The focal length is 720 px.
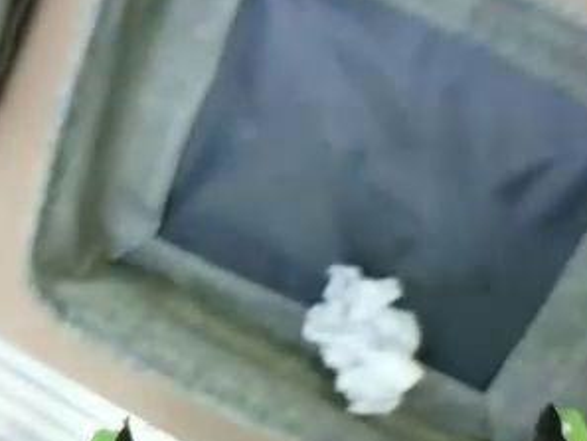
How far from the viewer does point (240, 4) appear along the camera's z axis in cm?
33.9

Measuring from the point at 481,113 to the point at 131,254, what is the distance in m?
0.196

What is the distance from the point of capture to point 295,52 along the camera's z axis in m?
0.342

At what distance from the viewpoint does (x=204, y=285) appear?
385 mm

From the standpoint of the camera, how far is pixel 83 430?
632 mm

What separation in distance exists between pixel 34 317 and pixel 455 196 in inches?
10.44

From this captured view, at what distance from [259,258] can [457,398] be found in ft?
0.431

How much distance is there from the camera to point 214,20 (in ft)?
1.126

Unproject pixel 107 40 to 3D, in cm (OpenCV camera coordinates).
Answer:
(-7.9, -7.7, 29.4)

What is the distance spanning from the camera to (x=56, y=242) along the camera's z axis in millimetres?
335

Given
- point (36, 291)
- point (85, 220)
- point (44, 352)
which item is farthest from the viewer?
point (44, 352)

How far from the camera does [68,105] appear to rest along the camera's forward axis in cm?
29.2

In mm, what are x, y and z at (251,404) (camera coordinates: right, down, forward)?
(-20, 88, 337)

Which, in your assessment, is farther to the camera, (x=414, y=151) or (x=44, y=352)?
(x=44, y=352)

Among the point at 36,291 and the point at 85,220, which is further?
the point at 85,220

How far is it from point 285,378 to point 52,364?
17.1 centimetres

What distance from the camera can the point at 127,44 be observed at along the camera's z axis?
321 mm

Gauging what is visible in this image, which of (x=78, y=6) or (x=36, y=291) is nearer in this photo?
(x=36, y=291)

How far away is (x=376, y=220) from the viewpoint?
362 mm

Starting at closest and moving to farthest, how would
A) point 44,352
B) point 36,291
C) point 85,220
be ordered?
1. point 36,291
2. point 85,220
3. point 44,352

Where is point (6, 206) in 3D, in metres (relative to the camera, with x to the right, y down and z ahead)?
(-0.172, -0.009, 0.410)

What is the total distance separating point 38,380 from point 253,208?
1.196 ft

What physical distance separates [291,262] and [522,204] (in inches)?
4.82
